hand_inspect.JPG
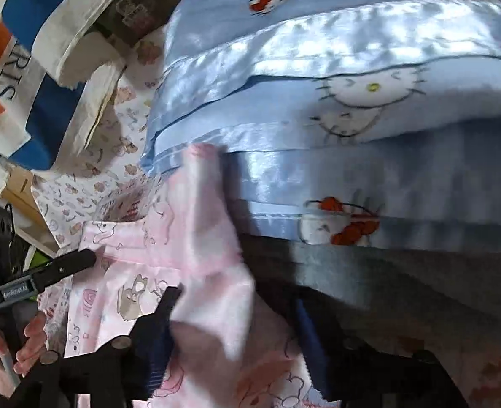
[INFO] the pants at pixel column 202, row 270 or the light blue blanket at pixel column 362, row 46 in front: light blue blanket
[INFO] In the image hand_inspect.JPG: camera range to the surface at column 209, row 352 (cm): 8.3
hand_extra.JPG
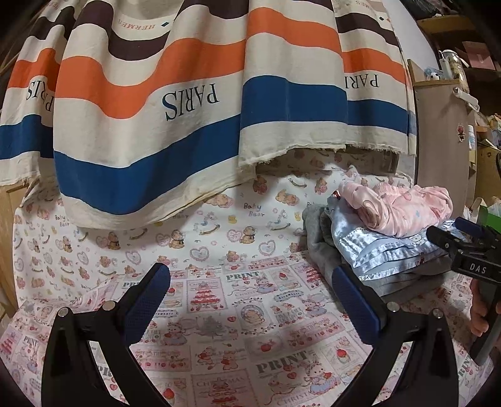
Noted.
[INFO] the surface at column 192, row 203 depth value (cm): 28.9
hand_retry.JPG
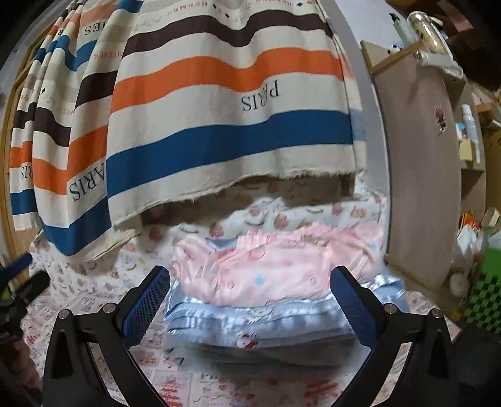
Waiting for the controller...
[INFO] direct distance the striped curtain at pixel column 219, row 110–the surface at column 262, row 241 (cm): 23.0
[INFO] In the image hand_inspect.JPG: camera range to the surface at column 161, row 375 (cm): 7.3
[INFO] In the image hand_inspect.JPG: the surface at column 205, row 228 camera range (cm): 8.9
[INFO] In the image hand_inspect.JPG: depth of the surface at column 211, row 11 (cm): 11.2
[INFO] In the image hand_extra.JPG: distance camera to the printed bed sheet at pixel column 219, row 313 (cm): 21.4
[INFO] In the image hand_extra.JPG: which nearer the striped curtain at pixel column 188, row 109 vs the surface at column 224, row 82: striped curtain at pixel column 188, row 109
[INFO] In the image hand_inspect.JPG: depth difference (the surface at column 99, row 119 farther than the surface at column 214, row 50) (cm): 20.5
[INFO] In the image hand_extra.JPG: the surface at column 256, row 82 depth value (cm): 20.1
